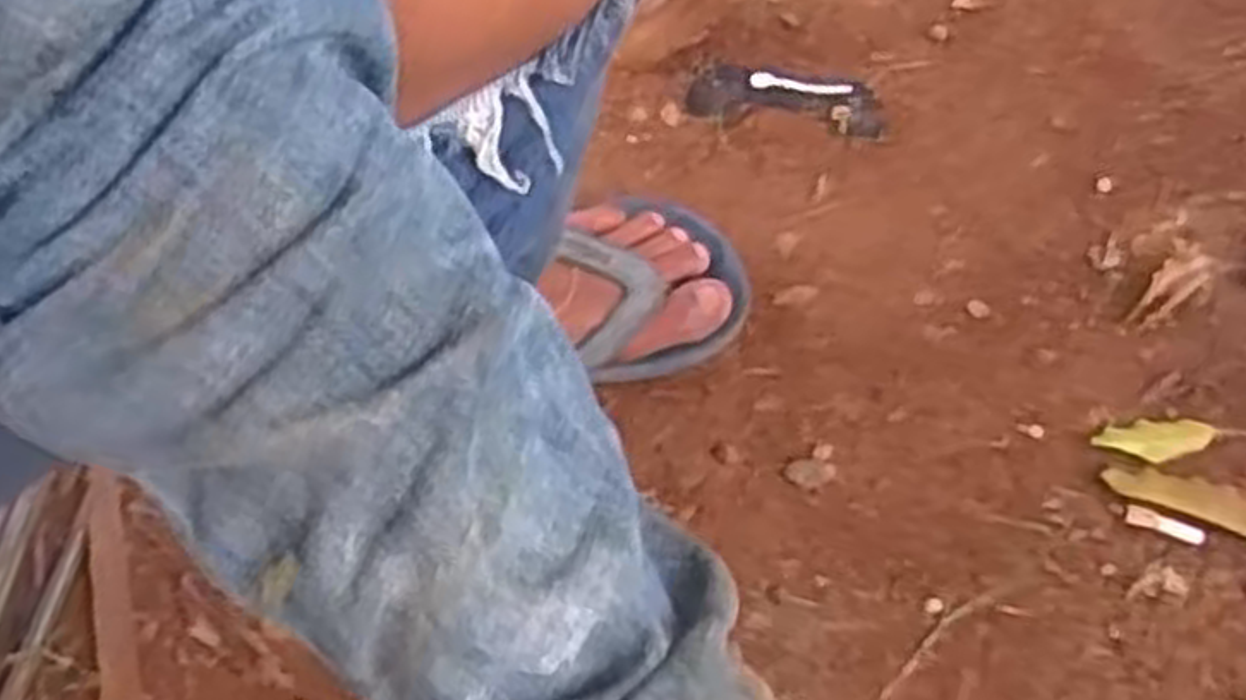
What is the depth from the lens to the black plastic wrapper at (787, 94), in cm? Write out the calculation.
Opposite edges: (683, 91), (884, 117)
True span parallel to the image plane ~ 12.1 cm
Apparent span = sqrt((884 - 683)**2 + (117 - 91)**2) = 203 px
Focal length ~ 1340 px
Depth = focal length * true span / apparent span = 1340 * 12.1 / 203 = 79.9 cm
